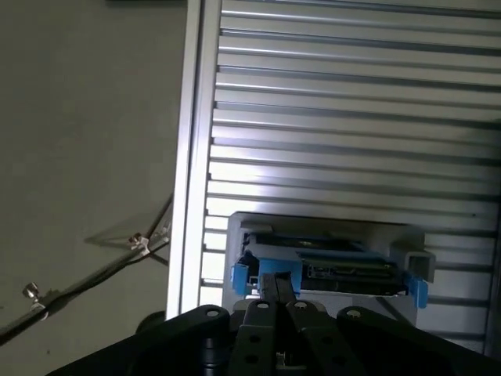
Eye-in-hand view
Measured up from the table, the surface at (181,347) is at 9.7 inches.
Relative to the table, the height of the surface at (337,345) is 10.0 inches.
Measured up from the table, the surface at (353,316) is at 9.2 inches.
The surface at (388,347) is 9.6 inches above the table.
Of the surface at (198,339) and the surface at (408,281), the surface at (408,281) is lower.
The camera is 13.6 inches above the table.
